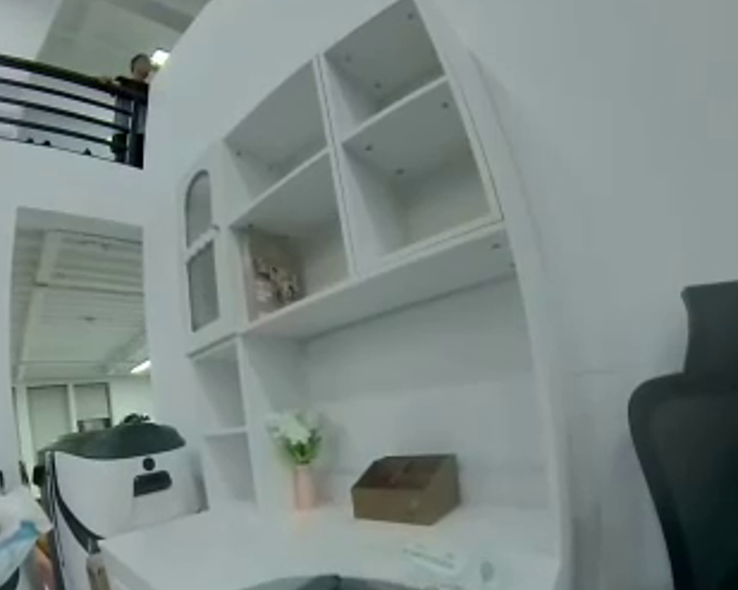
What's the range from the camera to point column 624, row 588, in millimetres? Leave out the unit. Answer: 483
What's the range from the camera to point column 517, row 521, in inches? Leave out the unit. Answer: 22.3
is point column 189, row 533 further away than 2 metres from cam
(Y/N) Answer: N.
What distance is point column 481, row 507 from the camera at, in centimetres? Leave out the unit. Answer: 67.1
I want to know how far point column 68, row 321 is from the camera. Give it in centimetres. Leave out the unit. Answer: 323.5
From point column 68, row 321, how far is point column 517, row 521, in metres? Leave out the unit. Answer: 4.419
